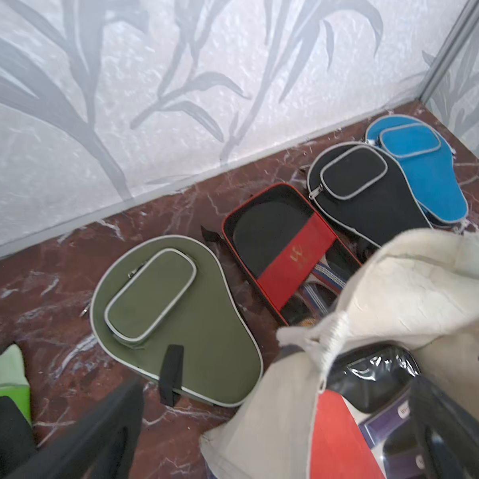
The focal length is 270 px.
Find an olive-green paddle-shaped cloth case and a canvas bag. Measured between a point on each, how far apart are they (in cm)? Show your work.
Olive-green paddle-shaped cloth case: at (161, 301), depth ≈ 41.1 cm
Canvas bag: at (448, 293), depth ≈ 23.7 cm
Gap in the image plane ≈ 33.1 cm
Depth gap = 41.1 - 23.7 = 17.4 cm
Straight-line distance = √(gap in the image plane² + depth gap²) = √(33.1² + 17.4²) = 37.4 cm
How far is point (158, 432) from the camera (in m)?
0.359
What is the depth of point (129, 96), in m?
0.390
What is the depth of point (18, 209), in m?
0.430
